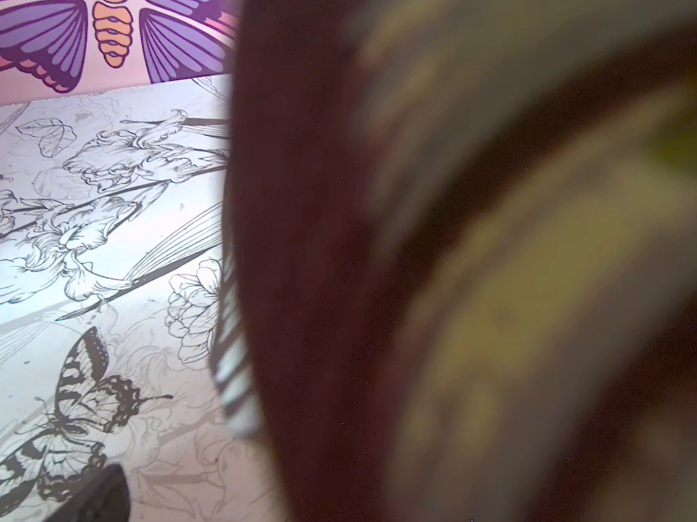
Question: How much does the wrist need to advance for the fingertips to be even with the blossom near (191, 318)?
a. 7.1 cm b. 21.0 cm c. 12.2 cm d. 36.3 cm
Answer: c.

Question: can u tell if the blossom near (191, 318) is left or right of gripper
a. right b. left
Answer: b.

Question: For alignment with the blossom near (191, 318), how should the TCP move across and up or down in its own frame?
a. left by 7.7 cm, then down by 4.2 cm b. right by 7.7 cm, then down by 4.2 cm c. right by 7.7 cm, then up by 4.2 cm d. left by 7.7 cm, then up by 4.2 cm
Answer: a.

